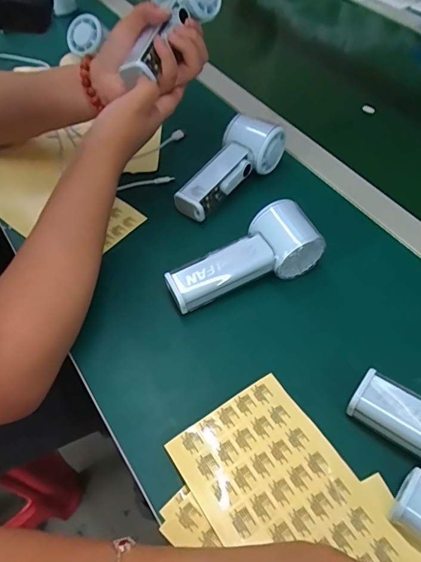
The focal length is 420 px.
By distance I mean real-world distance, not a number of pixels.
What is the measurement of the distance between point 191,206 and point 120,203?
8.9 cm

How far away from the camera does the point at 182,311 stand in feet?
1.294

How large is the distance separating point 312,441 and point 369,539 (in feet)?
0.230

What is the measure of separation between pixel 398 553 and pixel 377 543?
14 millimetres

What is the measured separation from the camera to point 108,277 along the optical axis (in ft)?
1.406

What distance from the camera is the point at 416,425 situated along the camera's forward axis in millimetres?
310

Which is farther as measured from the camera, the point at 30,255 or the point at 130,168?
the point at 130,168

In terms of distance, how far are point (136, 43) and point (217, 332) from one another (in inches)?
12.21

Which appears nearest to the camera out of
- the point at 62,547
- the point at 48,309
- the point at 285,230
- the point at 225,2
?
the point at 62,547

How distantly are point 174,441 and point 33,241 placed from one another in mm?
204

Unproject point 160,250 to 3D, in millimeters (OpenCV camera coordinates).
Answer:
(-54, -32, 456)

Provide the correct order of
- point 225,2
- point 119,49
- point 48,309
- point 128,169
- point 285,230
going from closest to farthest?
point 48,309 < point 285,230 < point 119,49 < point 128,169 < point 225,2

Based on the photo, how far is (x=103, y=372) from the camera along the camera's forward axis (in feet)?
1.206

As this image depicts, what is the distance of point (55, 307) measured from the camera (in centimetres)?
33.1

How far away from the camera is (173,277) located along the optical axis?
393 mm

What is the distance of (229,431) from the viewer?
0.327 meters

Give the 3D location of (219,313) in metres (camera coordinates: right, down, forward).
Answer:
(0.009, 0.031, 0.408)

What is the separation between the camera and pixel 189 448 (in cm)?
32.1

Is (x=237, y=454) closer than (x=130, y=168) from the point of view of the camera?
Yes

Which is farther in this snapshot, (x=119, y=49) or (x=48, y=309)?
(x=119, y=49)

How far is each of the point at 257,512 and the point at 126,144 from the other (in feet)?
1.090

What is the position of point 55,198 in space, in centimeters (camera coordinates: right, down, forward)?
(-14.1, -7.4, 38.3)

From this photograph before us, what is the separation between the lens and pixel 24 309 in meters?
0.325
